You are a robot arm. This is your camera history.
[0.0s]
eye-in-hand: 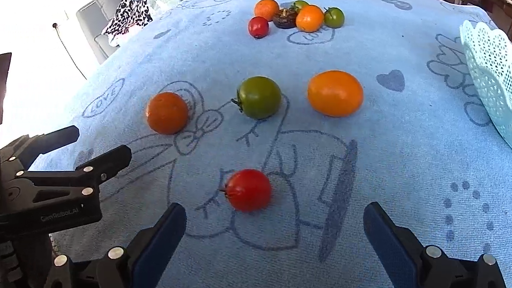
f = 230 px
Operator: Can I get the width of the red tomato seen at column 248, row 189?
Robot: around 1 in
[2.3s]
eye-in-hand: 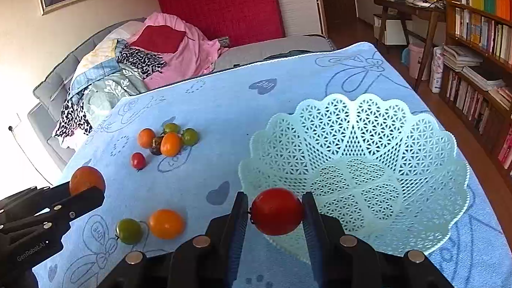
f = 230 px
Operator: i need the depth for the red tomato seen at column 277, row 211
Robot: around 4 in
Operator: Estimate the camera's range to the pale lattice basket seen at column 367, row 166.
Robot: around 10 in
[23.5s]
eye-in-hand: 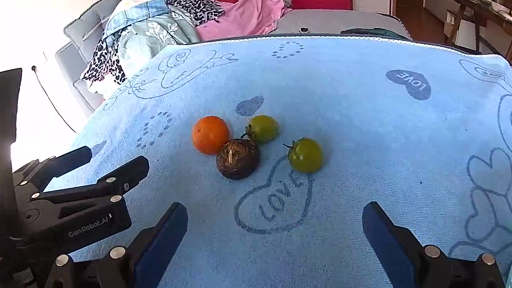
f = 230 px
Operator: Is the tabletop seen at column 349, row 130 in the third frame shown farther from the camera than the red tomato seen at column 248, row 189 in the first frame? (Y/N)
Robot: Y
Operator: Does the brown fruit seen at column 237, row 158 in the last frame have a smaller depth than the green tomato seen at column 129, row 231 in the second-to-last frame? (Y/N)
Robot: Y
